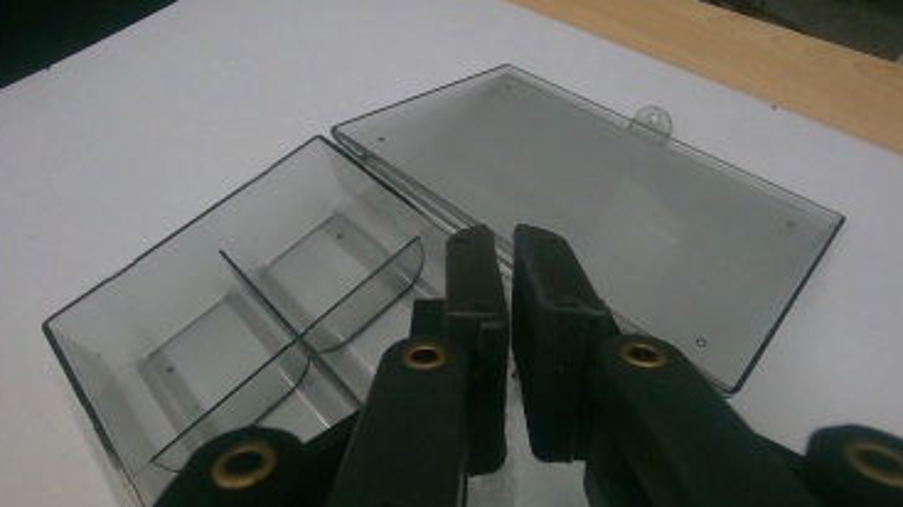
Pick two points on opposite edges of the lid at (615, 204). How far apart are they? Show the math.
Actual size ≈ 19.3 cm
Edges: (428, 94), (788, 306)
Size in the image = √((788 - 428)² + (306 - 94)²) = 418 px
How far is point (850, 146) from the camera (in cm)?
24.7
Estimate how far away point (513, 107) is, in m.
0.288
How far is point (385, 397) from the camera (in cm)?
6.1
